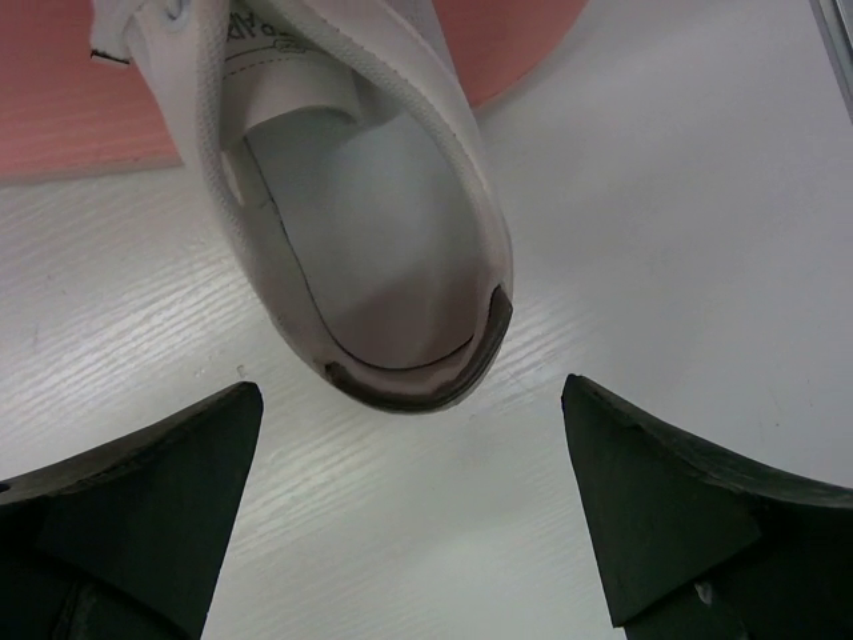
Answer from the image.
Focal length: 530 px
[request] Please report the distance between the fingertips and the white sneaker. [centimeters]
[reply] The white sneaker is 9.8 centimetres away.
